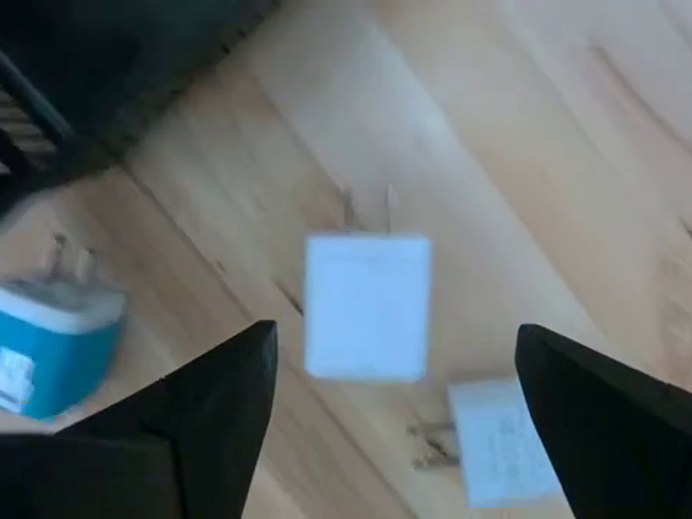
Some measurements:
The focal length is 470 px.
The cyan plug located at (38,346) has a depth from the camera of 14.1 centimetres.
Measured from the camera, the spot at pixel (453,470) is 17.1 centimetres away.
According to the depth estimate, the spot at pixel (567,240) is 15.8 centimetres from the camera.
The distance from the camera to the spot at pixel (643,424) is 6.5 centimetres.
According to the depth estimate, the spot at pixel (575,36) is 15.1 centimetres from the camera.
